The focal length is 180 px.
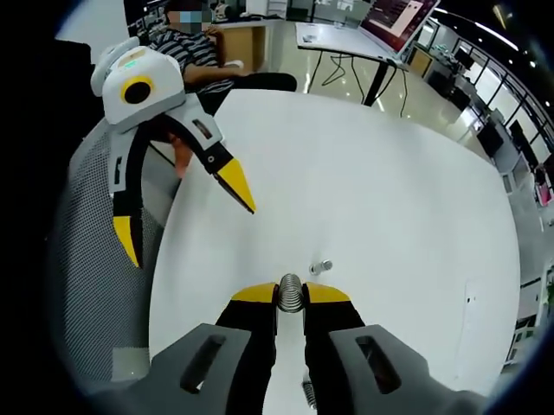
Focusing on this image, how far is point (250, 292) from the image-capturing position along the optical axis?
9.1 cm

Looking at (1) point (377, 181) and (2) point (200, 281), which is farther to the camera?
(1) point (377, 181)

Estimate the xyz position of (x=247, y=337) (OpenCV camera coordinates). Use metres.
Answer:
(-0.013, 0.048, 0.052)

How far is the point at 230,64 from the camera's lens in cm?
78.5

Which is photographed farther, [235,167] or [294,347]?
[294,347]

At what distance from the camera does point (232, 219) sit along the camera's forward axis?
0.248 meters

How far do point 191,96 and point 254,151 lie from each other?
0.170 metres

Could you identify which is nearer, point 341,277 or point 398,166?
point 341,277

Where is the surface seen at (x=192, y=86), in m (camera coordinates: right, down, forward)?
(-0.380, -0.487, 0.577)

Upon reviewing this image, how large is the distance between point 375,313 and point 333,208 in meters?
0.167

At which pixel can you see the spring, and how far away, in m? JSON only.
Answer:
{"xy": [292, 295], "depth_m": 0.099}

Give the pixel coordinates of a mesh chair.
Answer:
[105,260]

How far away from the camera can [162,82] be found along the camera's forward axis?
0.094m

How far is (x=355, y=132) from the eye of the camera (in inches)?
13.49

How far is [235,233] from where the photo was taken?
0.785ft

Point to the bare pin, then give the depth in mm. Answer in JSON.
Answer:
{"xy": [322, 267], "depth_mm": 172}

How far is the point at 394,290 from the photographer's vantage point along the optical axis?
0.210 m

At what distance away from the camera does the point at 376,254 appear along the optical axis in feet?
0.770

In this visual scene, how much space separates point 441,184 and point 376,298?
1.010 ft

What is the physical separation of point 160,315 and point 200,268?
3.95 inches
